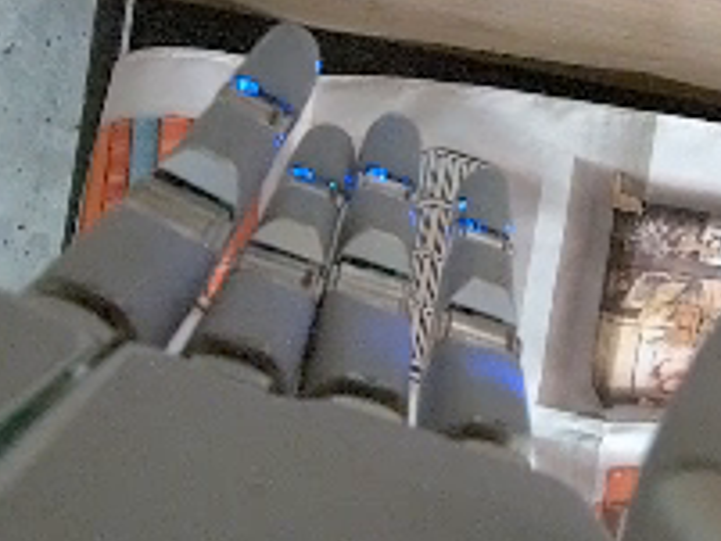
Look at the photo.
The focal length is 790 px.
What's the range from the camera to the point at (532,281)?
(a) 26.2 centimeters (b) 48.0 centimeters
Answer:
b
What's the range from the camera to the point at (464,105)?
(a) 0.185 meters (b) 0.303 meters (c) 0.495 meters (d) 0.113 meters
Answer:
c
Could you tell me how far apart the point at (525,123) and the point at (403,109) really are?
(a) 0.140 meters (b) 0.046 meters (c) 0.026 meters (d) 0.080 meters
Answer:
d
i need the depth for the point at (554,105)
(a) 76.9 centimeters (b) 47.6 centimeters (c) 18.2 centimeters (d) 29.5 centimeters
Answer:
b
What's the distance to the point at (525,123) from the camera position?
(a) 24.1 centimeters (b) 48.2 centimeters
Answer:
b
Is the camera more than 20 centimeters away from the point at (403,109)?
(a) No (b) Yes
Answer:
b
